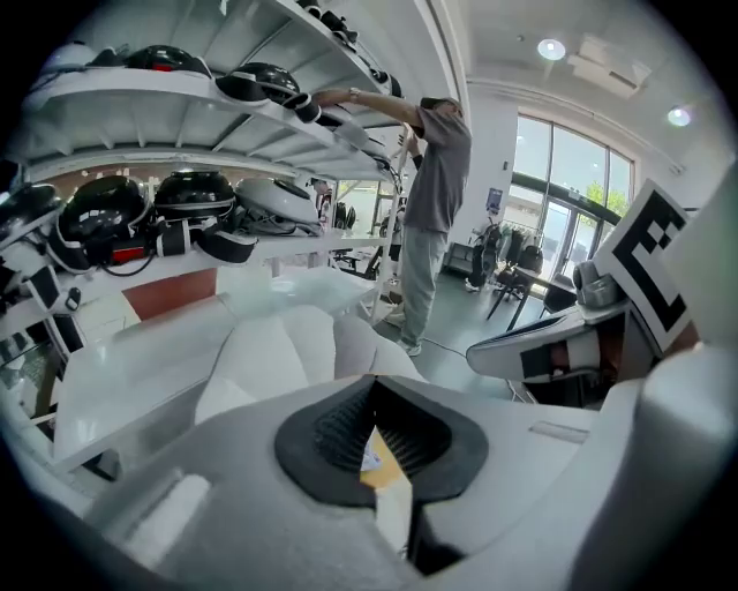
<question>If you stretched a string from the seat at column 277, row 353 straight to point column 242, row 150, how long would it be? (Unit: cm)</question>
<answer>98.1 cm</answer>
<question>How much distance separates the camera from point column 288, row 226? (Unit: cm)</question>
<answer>59.1 cm</answer>
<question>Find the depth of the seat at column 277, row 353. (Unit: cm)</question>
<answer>47.3 cm</answer>
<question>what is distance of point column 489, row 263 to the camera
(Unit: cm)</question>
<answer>315.0 cm</answer>
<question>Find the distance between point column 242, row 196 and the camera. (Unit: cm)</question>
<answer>53.5 cm</answer>
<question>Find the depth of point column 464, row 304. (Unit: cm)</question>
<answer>231.9 cm</answer>
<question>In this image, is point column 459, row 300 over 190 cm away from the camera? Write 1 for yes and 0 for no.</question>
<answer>1</answer>
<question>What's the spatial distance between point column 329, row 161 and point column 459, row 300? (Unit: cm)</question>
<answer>238.0 cm</answer>
